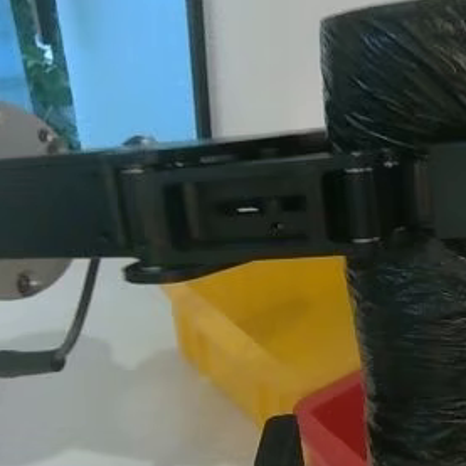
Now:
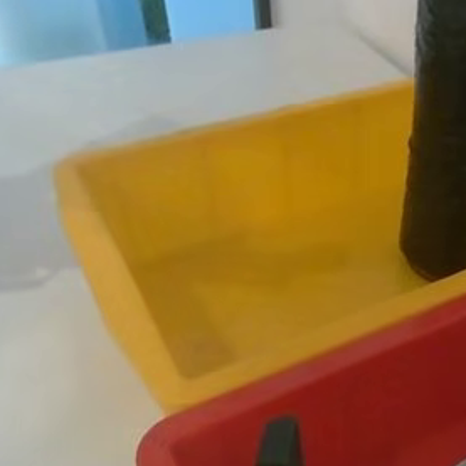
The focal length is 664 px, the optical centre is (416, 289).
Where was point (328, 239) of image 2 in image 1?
[329, 307]
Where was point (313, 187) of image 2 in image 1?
[313, 271]
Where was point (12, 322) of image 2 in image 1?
[117, 382]
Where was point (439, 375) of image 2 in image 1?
hidden
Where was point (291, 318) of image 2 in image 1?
[320, 360]
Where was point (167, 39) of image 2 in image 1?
hidden
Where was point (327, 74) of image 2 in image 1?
hidden
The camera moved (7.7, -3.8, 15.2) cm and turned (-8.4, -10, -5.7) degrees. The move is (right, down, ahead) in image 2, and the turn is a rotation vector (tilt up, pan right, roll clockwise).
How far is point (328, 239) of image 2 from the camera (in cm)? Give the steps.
Match in image 1: (329, 307)
Lens distortion: small
With the camera's turn undone = (329, 307) rotated by (8.4, 10, 5.7) degrees = (449, 206)
Disparity in x = 449 - 328 = 121 px
Pixels from centre = 449 - 416 = 33 px
Depth = (focal length · move right - pixels from centre · move ahead) / disparity = (664 · 7.7 - 33 · 15.2) / 121 = (5112.8 - 501.6) / 121 = 4611.2 / 121 = 38.1 cm
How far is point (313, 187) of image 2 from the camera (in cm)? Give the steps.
Match in image 1: (313, 271)
Lens distortion: small
With the camera's turn undone = (313, 271) rotated by (8.4, 10, 5.7) degrees = (436, 169)
Disparity in x = 436 - 313 = 123 px
Pixels from centre = 436 - 416 = 20 px
Depth = (focal length · move right - pixels from centre · move ahead) / disparity = (664 · 7.7 - 20 · 15.2) / 123 = (5112.8 - 304) / 123 = 4808.8 / 123 = 39.1 cm
